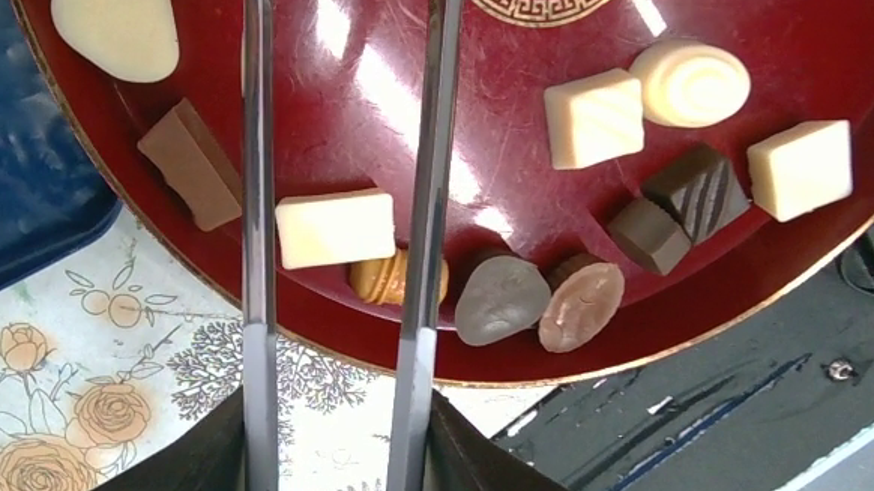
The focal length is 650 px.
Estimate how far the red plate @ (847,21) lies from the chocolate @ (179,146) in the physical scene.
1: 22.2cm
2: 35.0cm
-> 1
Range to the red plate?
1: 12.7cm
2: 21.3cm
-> 2
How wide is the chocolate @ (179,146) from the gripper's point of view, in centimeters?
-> 1.8cm
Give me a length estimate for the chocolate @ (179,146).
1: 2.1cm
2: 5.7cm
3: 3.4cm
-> 3
